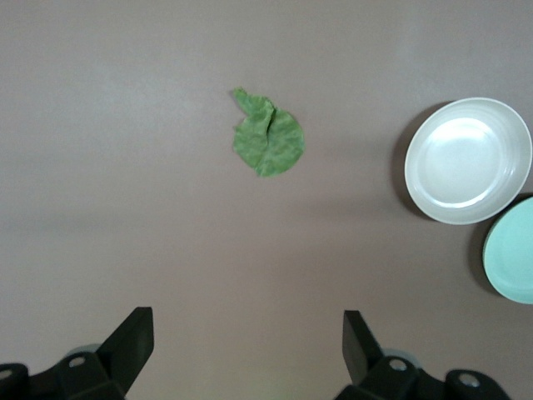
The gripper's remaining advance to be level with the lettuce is 360 mm.
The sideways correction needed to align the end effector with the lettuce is 9 mm right.
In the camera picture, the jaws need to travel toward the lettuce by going up.
